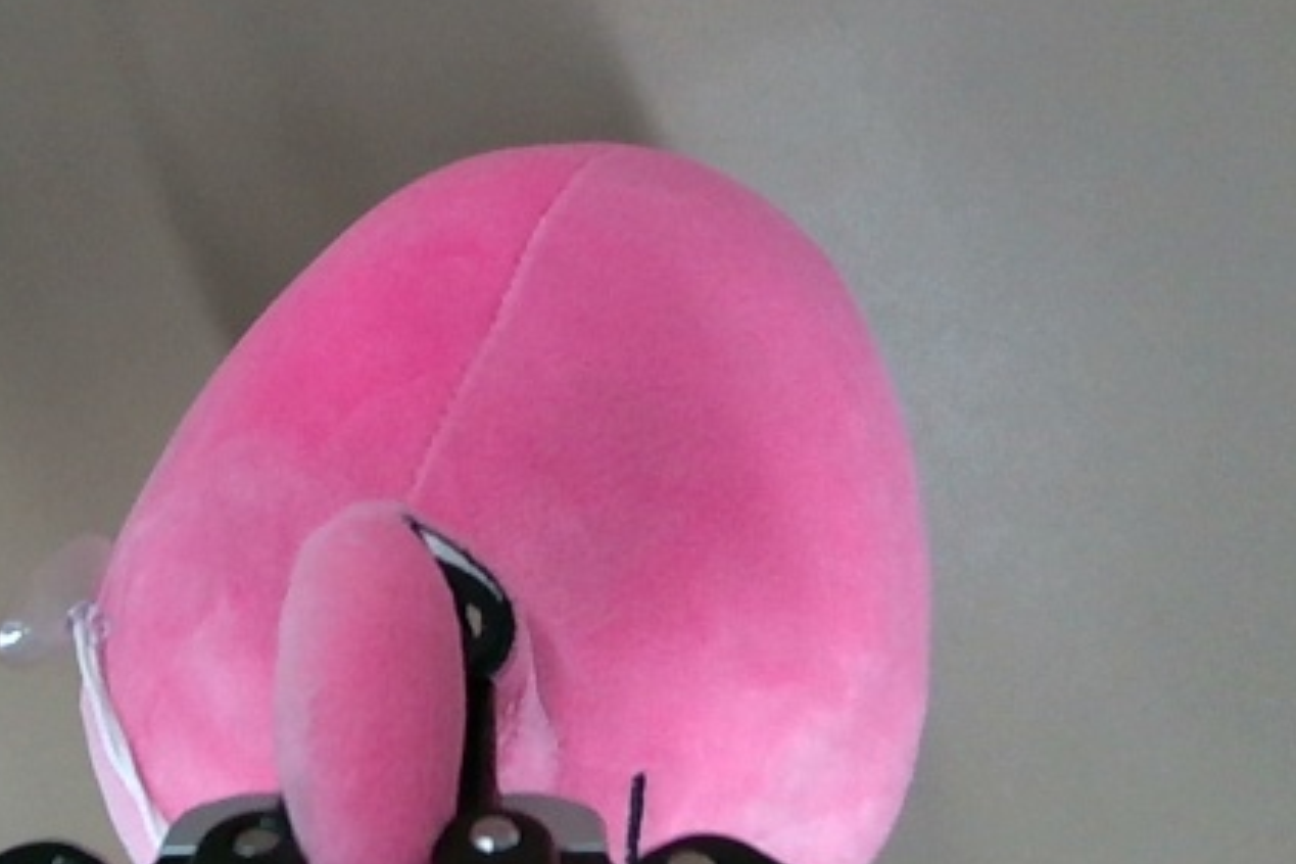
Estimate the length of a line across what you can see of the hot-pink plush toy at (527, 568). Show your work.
Physical size ≈ 14.4 cm
Edge pixels: (86, 719), (904, 440)
Size in the image = √((904 − 86)² + (719 − 440)²) = 864 px
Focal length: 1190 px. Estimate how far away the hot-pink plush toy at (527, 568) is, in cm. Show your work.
Depth = focal length × physical size / size in the image = 1190 × 14.4 / 864 = 19.8 cm
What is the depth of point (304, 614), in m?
0.146
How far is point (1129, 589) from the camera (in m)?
0.431
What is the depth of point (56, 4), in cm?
47.9
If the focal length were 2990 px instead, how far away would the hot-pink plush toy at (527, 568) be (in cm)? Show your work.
Depth = focal length × physical size / size in the image = 2990 × 14.4 / 864 = 49.8 cm
